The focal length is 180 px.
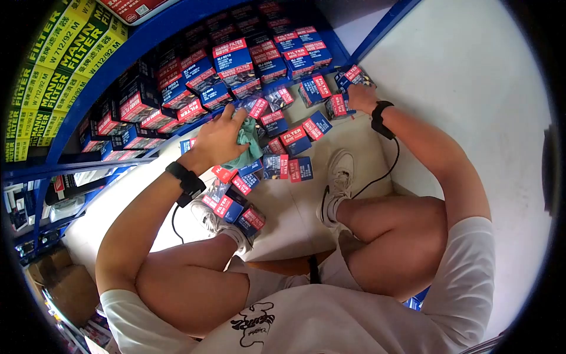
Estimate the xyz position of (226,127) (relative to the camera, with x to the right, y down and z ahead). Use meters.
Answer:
(-0.103, -0.082, 0.333)

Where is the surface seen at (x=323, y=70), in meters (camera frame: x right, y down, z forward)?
(0.146, -0.337, 0.533)

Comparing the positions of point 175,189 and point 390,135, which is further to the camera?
point 390,135

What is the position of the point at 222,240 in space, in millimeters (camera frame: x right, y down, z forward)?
(-168, 206, 485)

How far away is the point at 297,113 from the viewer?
2.117 ft

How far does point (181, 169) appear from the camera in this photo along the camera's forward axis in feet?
0.905

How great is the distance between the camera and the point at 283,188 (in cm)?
66.6

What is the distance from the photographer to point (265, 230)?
67.9cm

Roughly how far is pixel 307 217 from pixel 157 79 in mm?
689

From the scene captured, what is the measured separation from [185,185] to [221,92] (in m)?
0.287

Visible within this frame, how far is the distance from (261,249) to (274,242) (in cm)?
6.5

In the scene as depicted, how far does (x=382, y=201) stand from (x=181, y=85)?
534 millimetres

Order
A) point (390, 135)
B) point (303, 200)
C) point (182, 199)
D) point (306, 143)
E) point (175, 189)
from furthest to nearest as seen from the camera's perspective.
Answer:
1. point (303, 200)
2. point (306, 143)
3. point (390, 135)
4. point (182, 199)
5. point (175, 189)

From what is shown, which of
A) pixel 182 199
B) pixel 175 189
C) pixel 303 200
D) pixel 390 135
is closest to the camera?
pixel 175 189

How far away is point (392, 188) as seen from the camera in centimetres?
66.3

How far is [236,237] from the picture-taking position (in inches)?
22.27

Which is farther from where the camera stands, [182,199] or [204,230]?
[204,230]

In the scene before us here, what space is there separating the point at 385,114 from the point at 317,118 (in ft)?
0.794

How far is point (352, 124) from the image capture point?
0.717m

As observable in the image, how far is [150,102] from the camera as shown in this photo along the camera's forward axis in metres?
0.376

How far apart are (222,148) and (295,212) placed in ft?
1.425

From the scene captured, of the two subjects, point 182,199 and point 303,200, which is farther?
point 303,200

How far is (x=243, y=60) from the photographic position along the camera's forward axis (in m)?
0.332
